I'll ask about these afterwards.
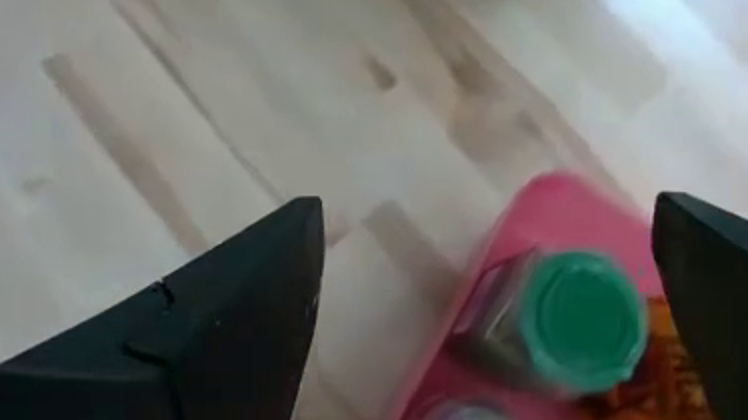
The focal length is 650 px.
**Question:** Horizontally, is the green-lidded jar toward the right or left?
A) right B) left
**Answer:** A

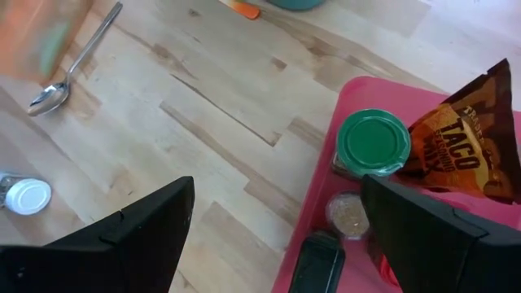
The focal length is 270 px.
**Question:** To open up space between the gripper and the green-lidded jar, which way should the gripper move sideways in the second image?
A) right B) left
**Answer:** B

